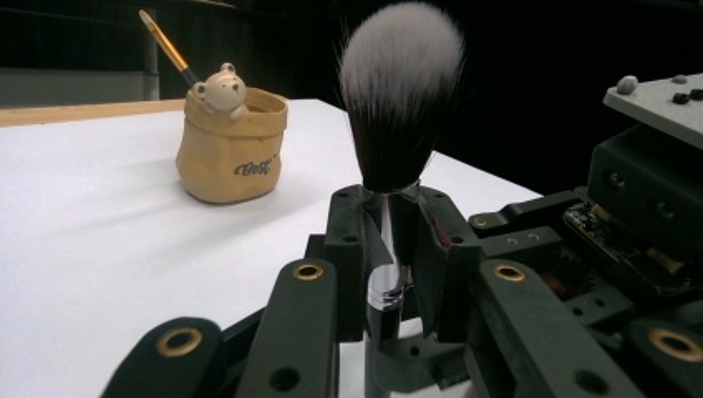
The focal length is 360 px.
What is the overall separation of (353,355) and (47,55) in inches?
66.76

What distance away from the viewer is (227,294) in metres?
0.21

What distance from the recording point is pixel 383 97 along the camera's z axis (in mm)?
80

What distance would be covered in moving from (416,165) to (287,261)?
18.1cm

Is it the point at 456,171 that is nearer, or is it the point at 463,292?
the point at 463,292

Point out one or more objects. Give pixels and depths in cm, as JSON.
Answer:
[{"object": "makeup brush", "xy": [397, 125], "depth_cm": 8.2}]

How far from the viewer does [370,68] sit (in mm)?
79

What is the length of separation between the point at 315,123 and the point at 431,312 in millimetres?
462

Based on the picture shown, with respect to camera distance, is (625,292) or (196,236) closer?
(625,292)

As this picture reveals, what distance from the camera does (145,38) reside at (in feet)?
4.82

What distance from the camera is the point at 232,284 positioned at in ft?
0.72

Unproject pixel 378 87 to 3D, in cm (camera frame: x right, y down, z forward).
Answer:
(0.6, -2.5, 7.9)

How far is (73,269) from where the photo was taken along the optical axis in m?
0.20

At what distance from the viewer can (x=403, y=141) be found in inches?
3.28

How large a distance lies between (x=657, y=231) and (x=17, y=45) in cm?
178.8

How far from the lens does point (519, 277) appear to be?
6.8 centimetres

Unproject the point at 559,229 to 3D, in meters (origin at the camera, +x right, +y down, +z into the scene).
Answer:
(0.091, 0.013, 0.157)

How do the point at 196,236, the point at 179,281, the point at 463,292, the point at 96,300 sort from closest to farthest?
the point at 463,292 → the point at 96,300 → the point at 179,281 → the point at 196,236
